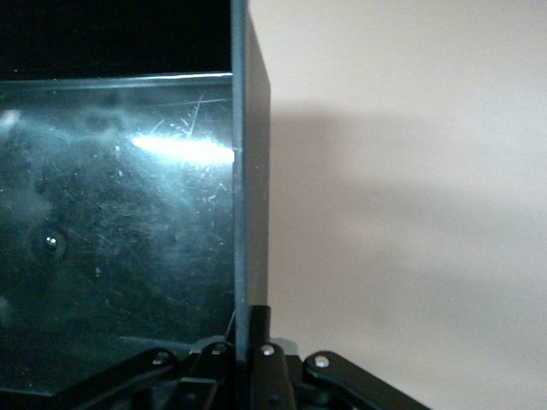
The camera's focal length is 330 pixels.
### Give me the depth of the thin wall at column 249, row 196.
4.4 inches

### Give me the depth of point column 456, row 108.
11.3 inches

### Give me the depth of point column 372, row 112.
11.7 inches

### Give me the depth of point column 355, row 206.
12.1 inches

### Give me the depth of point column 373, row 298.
12.3 inches

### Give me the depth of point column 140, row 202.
8.0 inches

